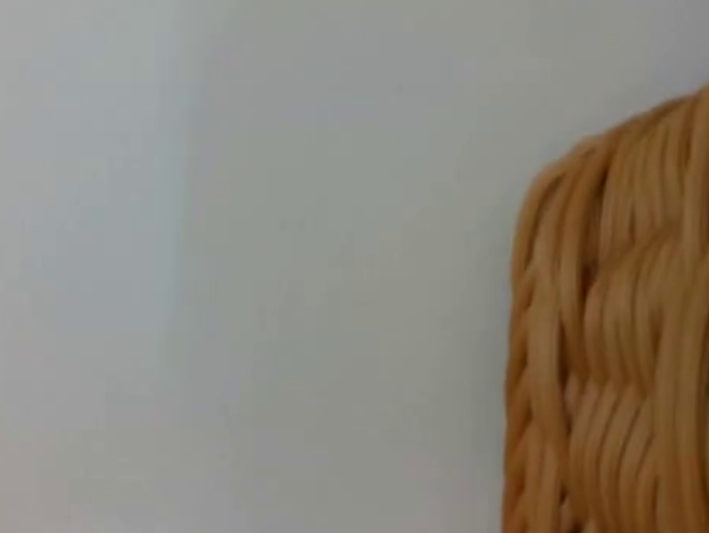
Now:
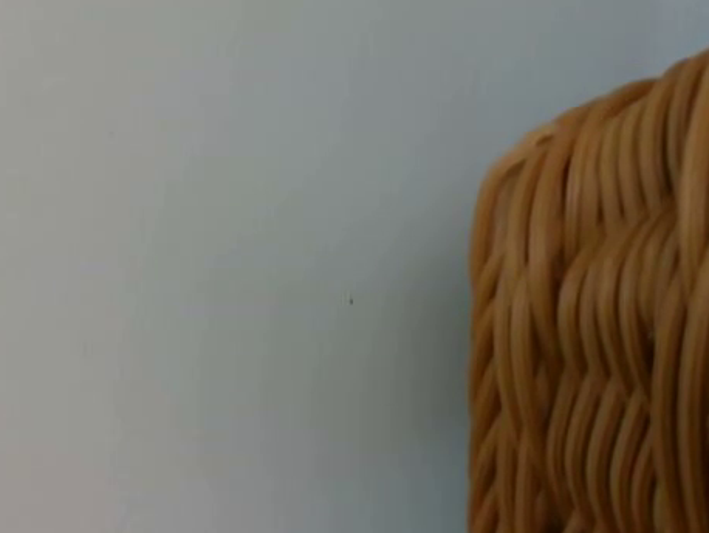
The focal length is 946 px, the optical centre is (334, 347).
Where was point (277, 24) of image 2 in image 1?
out of view
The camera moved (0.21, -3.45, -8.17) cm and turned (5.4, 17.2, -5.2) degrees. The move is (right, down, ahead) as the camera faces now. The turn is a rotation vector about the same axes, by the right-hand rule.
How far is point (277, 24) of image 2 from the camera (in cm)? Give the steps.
Match in image 1: out of view, so can't triangulate
Depth ≈ 22.4 cm
